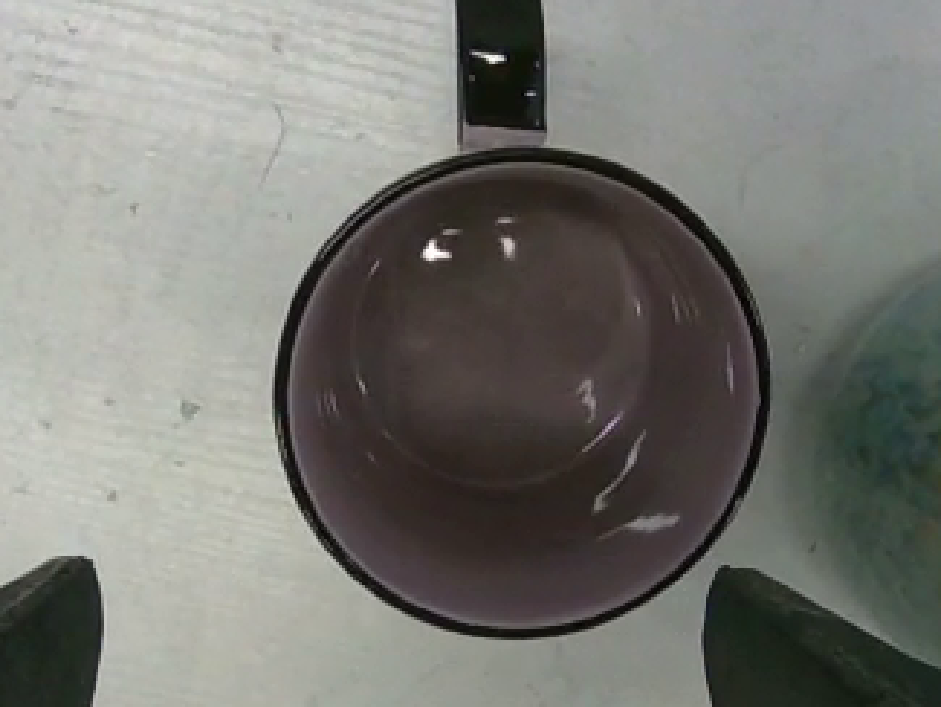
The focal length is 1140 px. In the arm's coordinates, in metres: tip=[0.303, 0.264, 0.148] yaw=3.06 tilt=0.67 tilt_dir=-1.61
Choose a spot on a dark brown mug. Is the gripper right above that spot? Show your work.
Dark brown mug: pixel (522, 372)
Spot straight below the gripper: (424, 405)
Error right in the picture ≈ 0.024 m
Error up in the picture ≈ 0.009 m
Picture right, in the arm's axes = (cos(yaw), sin(yaw)) = (cos(3.06), sin(3.06)) = (-0.997, 0.082)
Picture up, in the arm's axes = (-sin(yaw), cos(yaw)) = (-0.082, -0.997)
Move = error right × picture right + error up × picture up = 0.024 × (-0.997, 0.082) + 0.009 × (-0.082, -0.997) = (-0.025, -0.007) m
New position = tip + move = (0.303, 0.264) + (-0.025, -0.007) = (0.278, 0.257) m
Length of the move = √((-0.025)² + (-0.007)²) = 0.026 m
Lined up (within 0.02 m)? 0.026 ≥ 0.02, so no
